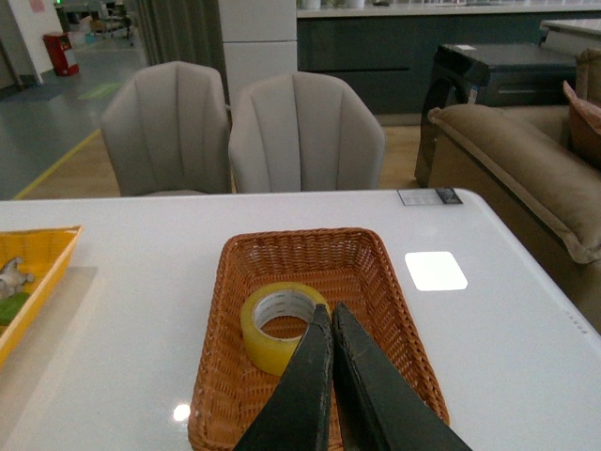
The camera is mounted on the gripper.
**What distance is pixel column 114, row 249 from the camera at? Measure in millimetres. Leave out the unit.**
691

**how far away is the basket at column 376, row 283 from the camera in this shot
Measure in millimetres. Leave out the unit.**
542

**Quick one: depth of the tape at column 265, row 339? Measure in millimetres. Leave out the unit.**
427

